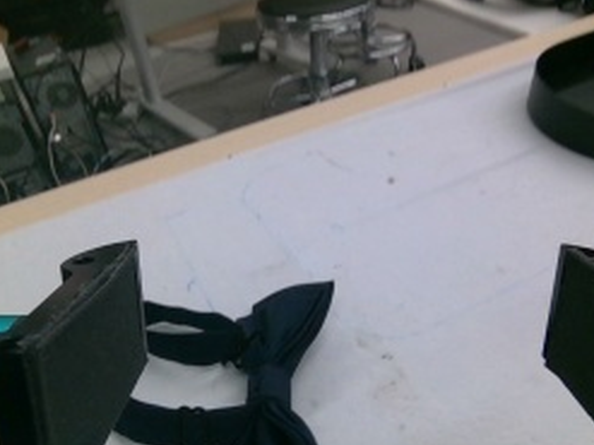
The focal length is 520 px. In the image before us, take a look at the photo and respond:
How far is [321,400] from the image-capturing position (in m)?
0.230

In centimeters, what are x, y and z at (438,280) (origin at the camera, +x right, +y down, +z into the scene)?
(7.6, 3.1, 28.1)

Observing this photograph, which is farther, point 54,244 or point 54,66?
point 54,66

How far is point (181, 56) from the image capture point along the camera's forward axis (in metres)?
2.354

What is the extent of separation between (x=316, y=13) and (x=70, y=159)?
0.819m

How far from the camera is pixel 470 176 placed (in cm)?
35.1

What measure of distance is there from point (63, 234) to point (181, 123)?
55.54 inches

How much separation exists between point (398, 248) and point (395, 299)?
0.132 ft

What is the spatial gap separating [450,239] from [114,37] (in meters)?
2.662

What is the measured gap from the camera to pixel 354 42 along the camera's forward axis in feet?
6.424

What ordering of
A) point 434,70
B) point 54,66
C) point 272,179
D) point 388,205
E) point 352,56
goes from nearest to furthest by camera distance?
point 388,205, point 272,179, point 434,70, point 54,66, point 352,56

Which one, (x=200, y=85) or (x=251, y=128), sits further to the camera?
(x=200, y=85)

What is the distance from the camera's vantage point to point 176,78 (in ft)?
7.118

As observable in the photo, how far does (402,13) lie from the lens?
8.275 ft

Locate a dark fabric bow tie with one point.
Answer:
(270,410)

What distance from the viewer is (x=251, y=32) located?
7.745 feet

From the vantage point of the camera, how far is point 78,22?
251.1cm

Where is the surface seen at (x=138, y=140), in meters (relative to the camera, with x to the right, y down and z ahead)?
(-0.525, -0.269, 1.735)
